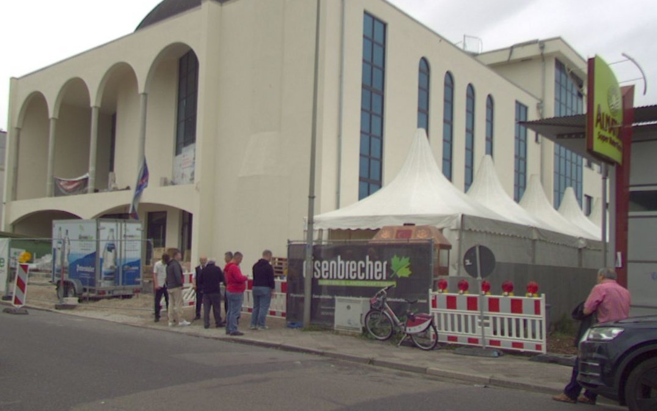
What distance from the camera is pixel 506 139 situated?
35062 mm

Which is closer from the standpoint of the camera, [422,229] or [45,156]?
[422,229]

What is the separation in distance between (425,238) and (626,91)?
5.05 meters

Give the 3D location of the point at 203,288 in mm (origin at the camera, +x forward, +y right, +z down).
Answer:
(13847, -2905, 1873)

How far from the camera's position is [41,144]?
36.1 metres

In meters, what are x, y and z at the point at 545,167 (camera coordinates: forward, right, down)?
(39.31, 13.11, -2.22)

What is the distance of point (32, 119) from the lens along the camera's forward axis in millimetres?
35758

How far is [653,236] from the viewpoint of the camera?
48.3 ft

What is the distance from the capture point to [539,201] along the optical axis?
27170 millimetres

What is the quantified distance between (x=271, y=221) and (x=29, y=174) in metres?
21.2

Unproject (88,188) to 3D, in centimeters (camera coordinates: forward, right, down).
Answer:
(2941, -1203, -88)

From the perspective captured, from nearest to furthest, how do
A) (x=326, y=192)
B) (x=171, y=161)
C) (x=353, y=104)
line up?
(x=326, y=192) < (x=353, y=104) < (x=171, y=161)

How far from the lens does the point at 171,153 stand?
2869cm

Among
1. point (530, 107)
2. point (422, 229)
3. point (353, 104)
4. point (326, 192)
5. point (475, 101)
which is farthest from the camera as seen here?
point (530, 107)

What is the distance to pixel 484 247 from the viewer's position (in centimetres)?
1681

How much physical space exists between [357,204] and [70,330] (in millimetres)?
9586

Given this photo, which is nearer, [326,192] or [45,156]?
[326,192]

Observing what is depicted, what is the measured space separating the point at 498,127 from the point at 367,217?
62.0 ft

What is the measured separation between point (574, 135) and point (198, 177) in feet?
45.0

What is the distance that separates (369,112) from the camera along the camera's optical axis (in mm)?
24077

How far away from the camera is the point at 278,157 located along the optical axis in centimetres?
2227

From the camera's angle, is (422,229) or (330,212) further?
(330,212)

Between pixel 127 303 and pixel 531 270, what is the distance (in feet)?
39.7
